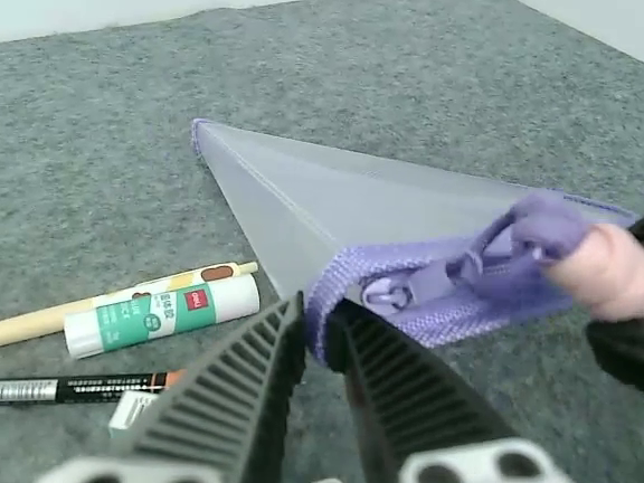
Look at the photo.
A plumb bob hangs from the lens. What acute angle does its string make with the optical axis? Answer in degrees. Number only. 44
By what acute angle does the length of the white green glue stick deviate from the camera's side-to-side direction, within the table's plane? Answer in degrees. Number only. 23
